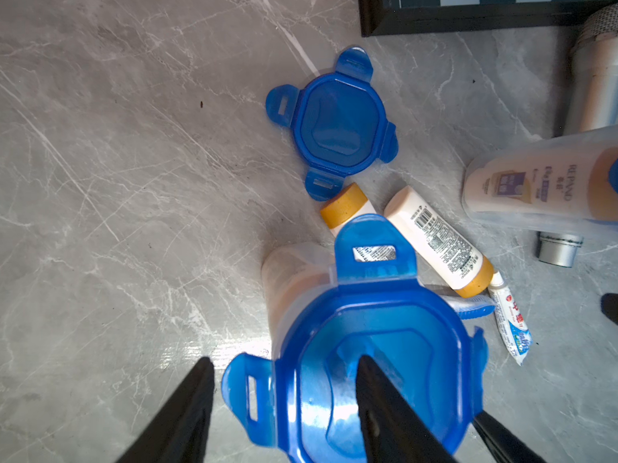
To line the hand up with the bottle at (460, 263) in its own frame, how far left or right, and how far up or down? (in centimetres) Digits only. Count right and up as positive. +16.1, -6.0
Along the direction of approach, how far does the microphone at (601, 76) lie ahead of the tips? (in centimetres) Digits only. 21.9
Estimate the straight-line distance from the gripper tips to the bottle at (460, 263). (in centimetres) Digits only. 22.4
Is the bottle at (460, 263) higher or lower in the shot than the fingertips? higher
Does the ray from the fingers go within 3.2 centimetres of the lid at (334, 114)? nope
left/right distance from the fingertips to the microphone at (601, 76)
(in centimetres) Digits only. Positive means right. +29.6
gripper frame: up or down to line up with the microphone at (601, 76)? up
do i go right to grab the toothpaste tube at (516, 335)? yep
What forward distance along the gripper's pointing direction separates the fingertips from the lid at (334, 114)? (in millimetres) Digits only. 188
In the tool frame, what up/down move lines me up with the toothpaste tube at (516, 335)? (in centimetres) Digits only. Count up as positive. -14.1
